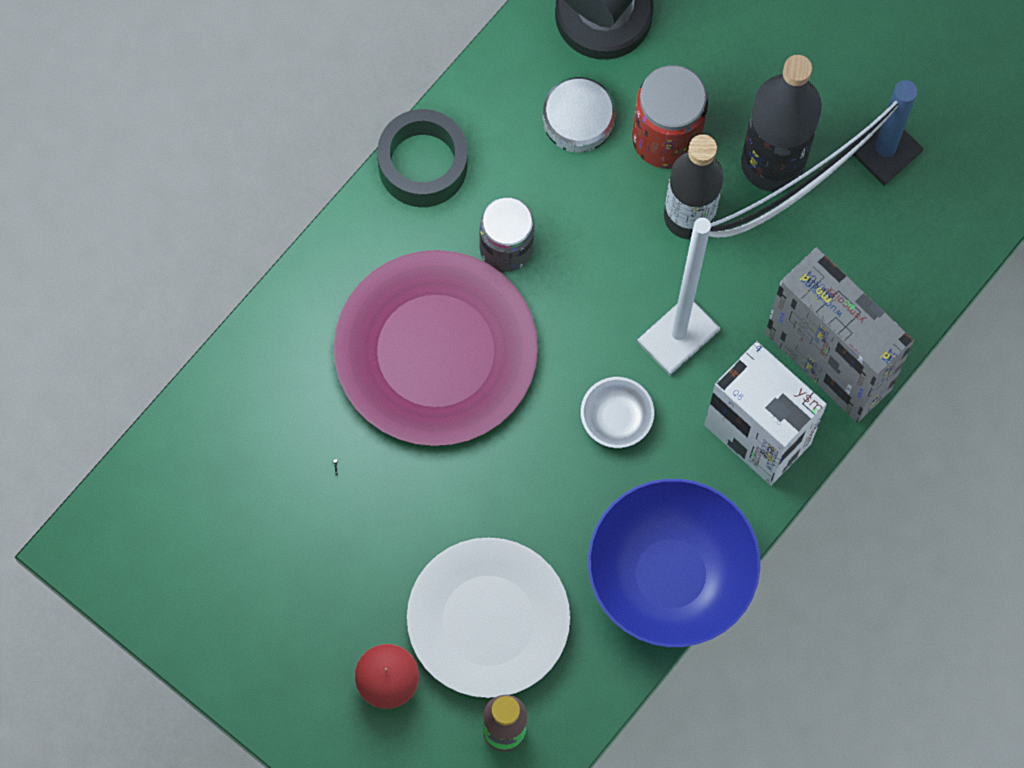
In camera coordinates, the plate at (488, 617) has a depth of 12 ft.
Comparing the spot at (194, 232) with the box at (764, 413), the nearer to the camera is the box at (764, 413).
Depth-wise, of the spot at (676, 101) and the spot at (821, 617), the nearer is the spot at (676, 101).
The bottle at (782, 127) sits 12 ft from the camera.
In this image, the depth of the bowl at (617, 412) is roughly 13 ft.
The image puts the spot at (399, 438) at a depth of 12 ft.
